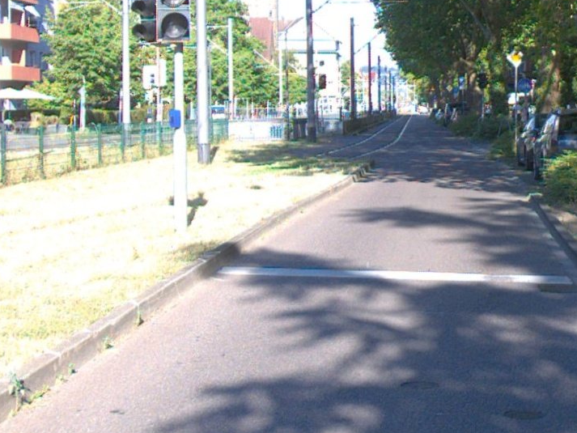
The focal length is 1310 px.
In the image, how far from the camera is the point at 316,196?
807 inches

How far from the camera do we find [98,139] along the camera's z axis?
1349 inches

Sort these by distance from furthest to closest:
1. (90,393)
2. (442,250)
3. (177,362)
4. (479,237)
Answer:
(479,237)
(442,250)
(177,362)
(90,393)

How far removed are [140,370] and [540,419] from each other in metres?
2.45

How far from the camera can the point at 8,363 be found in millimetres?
7275

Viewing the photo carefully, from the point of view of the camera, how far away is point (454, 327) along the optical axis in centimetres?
927

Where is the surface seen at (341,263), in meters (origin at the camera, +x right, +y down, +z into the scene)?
(0.52, 0.43, 12.65)

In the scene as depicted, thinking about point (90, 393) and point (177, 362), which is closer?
point (90, 393)

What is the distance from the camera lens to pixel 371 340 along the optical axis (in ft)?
28.6

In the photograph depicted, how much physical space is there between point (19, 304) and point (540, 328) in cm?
382

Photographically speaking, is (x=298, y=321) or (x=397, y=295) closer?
(x=298, y=321)

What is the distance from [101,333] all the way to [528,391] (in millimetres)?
2830

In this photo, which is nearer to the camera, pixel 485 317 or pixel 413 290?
pixel 485 317

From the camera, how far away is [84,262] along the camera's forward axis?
12188mm

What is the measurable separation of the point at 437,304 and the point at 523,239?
4839 mm

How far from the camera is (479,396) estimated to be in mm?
7116

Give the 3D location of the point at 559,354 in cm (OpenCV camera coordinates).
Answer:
(170, 84, 817)

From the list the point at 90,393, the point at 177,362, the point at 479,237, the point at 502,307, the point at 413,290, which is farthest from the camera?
the point at 479,237

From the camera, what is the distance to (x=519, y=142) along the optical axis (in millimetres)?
37790

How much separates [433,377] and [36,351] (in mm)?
2290

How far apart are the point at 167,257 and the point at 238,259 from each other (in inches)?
56.2

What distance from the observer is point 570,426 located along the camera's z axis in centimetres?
634

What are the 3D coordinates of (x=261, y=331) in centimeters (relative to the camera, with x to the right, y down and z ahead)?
(-17, 75, 916)
